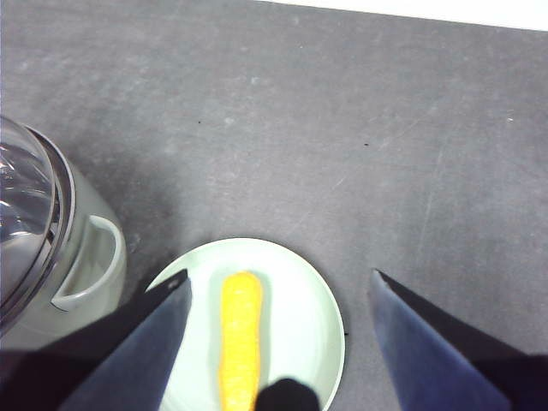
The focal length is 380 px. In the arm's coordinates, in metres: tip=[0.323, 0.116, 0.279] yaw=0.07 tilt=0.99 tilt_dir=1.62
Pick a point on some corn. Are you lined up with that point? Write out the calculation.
Corn: pixel (241, 338)
Spot straight below the gripper: (270, 401)
Offset right in the picture ≈ -0.026 m
Offset up in the picture ≈ 0.043 m
Picture right, in the arm's axes = (cos(yaw), sin(yaw)) = (cos(0.07), sin(0.07)) = (0.998, 0.070)
Picture up, in the arm's axes = (-sin(yaw), cos(yaw)) = (-0.070, 0.998)
Move = offset right × picture right + offset up × picture up = -0.026 × (0.998, 0.070) + 0.043 × (-0.070, 0.998) = (-0.029, 0.041) m
Target = tip + move = (0.323, 0.116) + (-0.029, 0.041) = (0.294, 0.157) m
Length of the move = √((-0.029)² + 0.041²) = 0.050 m
Lined up (within 0.02 m)? 0.050 ≥ 0.02, so no
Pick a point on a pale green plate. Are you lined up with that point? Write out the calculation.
Pale green plate: pixel (312, 316)
Spot straight below the gripper: (270, 401)
Offset right in the picture ≈ 0.040 m
Offset up in the picture ≈ 0.072 m
Picture right, in the arm's axes = (cos(yaw), sin(yaw)) = (cos(0.07), sin(0.07)) = (0.998, 0.070)
Picture up, in the arm's axes = (-sin(yaw), cos(yaw)) = (-0.070, 0.998)
Move = offset right × picture right + offset up × picture up = 0.040 × (0.998, 0.070) + 0.072 × (-0.070, 0.998) = (0.035, 0.075) m
Target = tip + move = (0.323, 0.116) + (0.035, 0.075) = (0.358, 0.191) m
Length of the move = √(0.035² + 0.075²) = 0.083 m
Lined up (within 0.02 m)? 0.083 ≥ 0.02, so no
